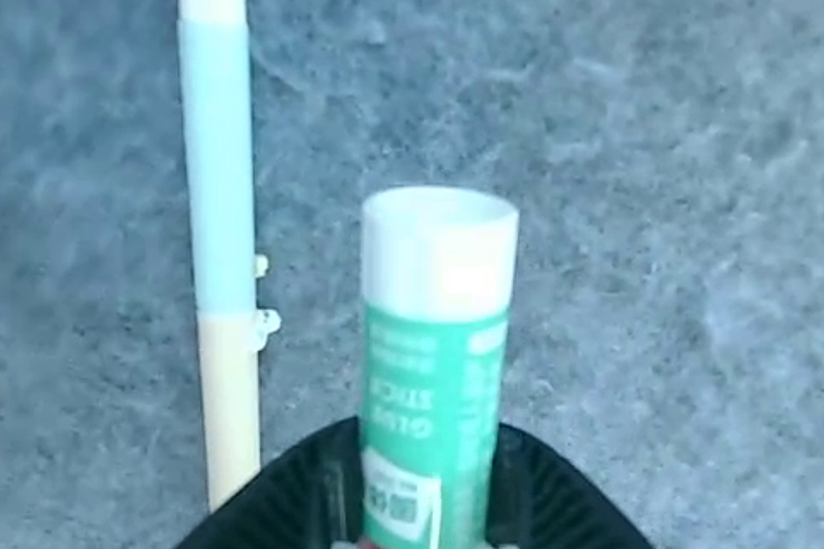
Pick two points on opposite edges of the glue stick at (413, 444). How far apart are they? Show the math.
True size: about 2.1 cm
Opposite edges: (362, 444), (497, 446)
Size in pixels = sqrt((497 - 362)^2 + (446 - 444)^2) = 135 px
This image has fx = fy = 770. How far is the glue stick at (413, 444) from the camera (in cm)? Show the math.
Distance from the camera = focal length * true size / size in pixels = 770 * 2.1 / 135 = 12.0 cm
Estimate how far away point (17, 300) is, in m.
0.170
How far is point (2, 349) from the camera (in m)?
0.175
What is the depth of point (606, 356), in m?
0.171
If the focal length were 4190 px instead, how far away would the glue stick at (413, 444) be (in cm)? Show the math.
Distance from the camera = focal length * true size / size in pixels = 4190 * 2.1 / 135 = 65.2 cm
